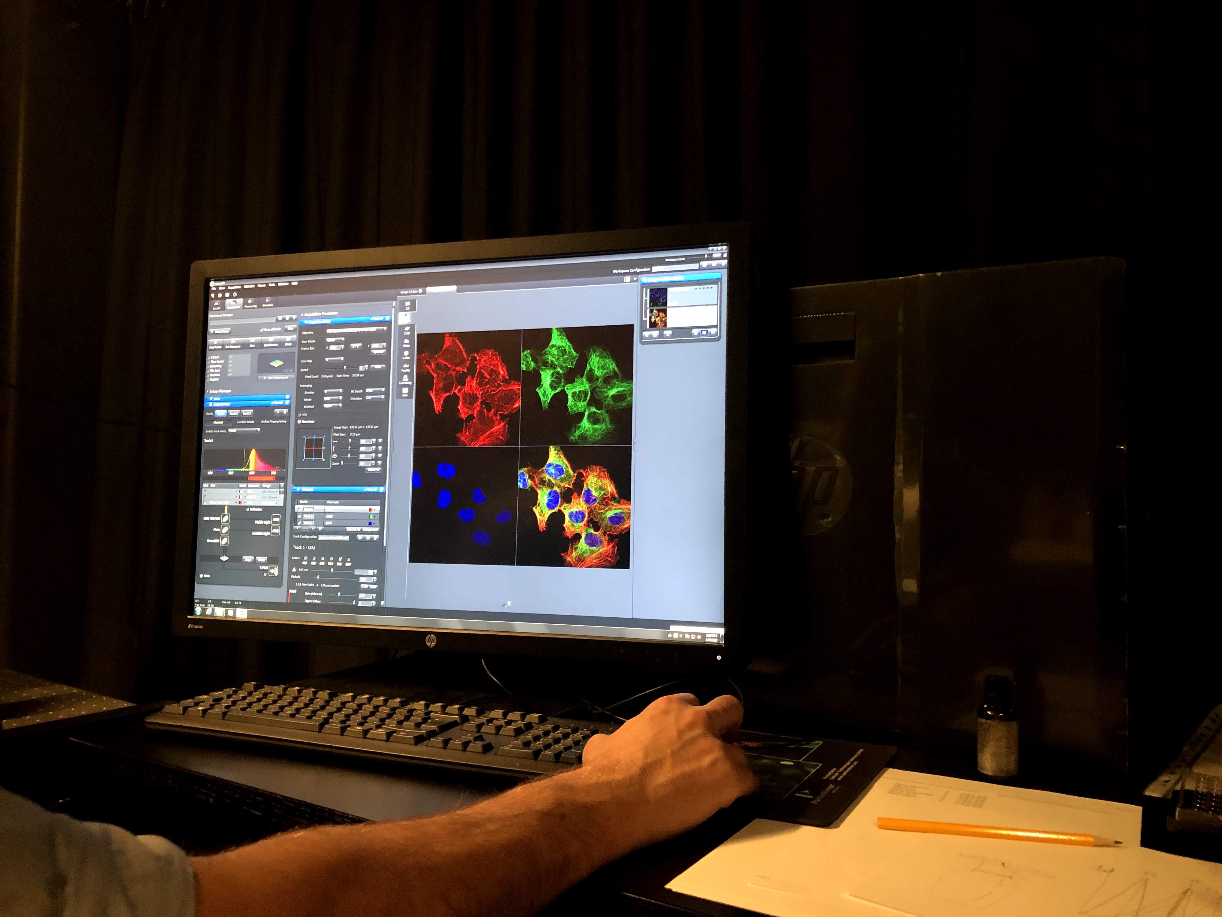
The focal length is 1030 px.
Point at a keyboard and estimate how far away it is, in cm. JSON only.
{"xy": [386, 729], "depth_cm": 90.4}
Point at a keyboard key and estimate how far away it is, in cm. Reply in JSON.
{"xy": [272, 720], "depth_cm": 94.8}
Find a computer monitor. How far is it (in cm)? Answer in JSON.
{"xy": [472, 444], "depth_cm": 112.6}
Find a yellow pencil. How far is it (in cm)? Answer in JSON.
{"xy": [994, 833], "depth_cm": 72.8}
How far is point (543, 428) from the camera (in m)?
1.103
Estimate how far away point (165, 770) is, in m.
0.878
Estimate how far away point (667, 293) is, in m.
1.065
